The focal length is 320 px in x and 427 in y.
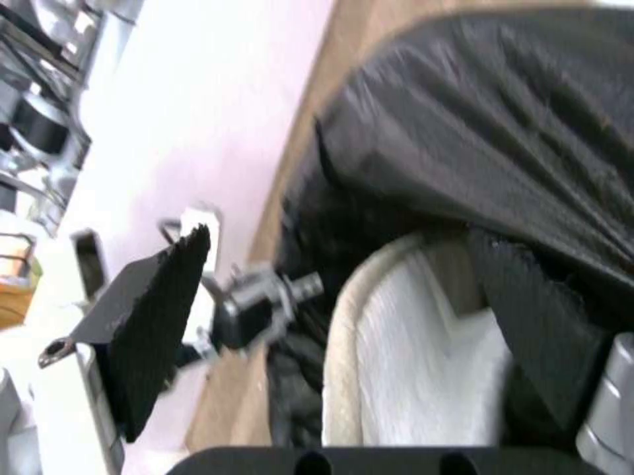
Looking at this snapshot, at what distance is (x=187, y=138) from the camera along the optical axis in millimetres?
734

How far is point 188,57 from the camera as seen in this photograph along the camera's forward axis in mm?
711

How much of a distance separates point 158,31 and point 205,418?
743mm

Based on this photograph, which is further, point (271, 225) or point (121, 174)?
point (271, 225)

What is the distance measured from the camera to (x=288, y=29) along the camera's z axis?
2.844 feet

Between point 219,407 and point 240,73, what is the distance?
26.11 inches

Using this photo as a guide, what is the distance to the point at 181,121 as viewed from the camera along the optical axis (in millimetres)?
720

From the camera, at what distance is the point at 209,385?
2.985ft

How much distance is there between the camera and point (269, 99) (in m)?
0.856

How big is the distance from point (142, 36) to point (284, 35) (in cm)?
36.0

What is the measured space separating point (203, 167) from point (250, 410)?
0.460 m

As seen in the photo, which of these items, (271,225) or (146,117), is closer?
(146,117)

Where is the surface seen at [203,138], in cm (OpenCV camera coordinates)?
(-26.6, -17.7, 75.8)

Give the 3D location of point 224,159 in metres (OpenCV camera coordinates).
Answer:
(-0.228, -0.147, 0.799)

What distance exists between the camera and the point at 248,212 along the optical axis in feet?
2.841

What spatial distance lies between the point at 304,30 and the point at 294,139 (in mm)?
231

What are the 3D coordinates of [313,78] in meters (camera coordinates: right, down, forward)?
(-0.007, -0.353, 0.939)

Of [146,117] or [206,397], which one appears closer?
[146,117]

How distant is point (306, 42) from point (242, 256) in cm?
48.8

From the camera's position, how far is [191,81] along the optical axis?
722mm

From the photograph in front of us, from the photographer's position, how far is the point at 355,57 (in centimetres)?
85.2
